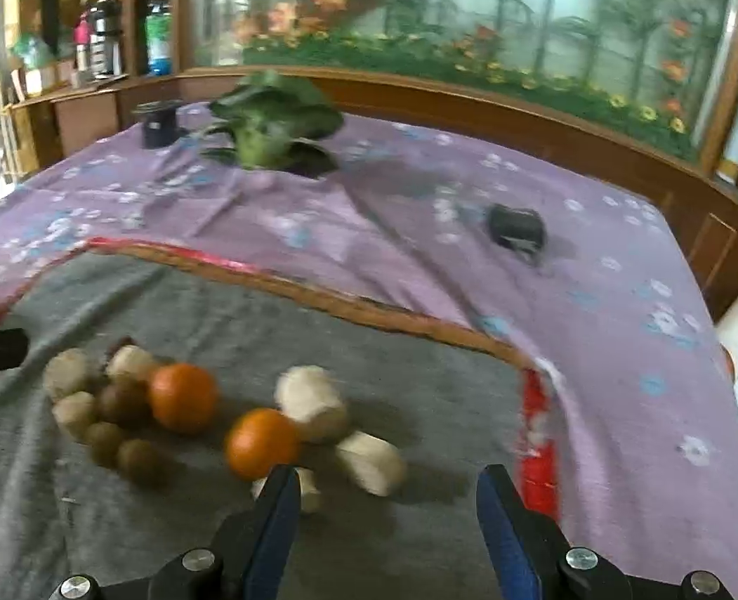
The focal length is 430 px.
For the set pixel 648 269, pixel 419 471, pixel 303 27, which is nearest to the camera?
pixel 419 471

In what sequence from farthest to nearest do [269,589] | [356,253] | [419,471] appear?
[356,253] → [419,471] → [269,589]

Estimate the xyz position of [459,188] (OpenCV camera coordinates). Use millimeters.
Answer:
(99, -126, 466)

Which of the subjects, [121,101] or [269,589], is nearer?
[269,589]

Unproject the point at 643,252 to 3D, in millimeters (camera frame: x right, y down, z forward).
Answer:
(291, -61, 396)

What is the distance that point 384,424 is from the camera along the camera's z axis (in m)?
0.21

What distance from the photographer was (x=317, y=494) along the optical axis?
0.16 meters

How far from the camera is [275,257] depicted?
310 millimetres

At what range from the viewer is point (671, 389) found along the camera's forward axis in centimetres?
24.2

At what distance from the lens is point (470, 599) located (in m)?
0.14

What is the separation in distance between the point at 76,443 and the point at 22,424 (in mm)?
45

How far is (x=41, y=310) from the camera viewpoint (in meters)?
0.26

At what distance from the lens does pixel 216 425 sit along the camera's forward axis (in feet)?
0.65

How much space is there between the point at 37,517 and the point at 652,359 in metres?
0.39

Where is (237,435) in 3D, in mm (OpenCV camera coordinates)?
(-56, 56, 171)

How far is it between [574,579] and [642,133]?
4.548 feet

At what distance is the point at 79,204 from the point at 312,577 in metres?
0.46

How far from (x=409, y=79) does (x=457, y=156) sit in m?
0.79

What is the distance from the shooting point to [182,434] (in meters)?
0.19

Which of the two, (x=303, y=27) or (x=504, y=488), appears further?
(x=303, y=27)

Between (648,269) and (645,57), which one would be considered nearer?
(648,269)

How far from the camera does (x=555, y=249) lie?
0.38 meters

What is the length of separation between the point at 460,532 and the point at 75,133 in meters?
1.92
